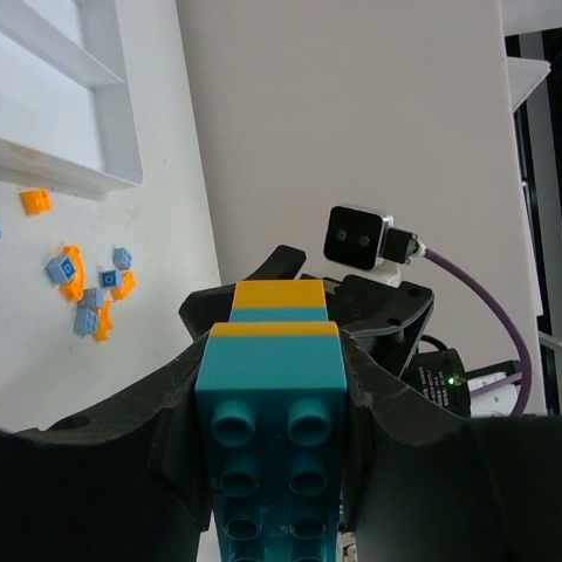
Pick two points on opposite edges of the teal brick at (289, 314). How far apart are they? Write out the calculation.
Real size ≈ 3.0 cm
Opposite edges: (231, 314), (327, 314)
Size in the image = 327 - 231 = 96 px
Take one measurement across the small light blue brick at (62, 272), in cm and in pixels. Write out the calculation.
Real size ≈ 2.0 cm
Opposite edges: (54, 257), (68, 282)
Size in the image = √((68 - 54)² + (282 - 257)²) = 29 px
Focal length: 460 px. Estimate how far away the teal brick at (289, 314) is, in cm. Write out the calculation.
Distance from the camera = focal length × real size / size in the image = 460 × 3.0 / 96 = 14.4 cm
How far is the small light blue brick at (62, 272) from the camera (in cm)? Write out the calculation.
Distance from the camera = focal length × real size / size in the image = 460 × 2.0 / 29 = 31.7 cm
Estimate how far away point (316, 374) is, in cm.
10.1
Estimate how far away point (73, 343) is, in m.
0.351
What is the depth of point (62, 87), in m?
0.380
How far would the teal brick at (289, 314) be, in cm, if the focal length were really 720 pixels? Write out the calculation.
Distance from the camera = focal length × real size / size in the image = 720 × 3.0 / 96 = 22.5 cm
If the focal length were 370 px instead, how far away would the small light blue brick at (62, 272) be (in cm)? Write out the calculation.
Distance from the camera = focal length × real size / size in the image = 370 × 2.0 / 29 = 25.5 cm
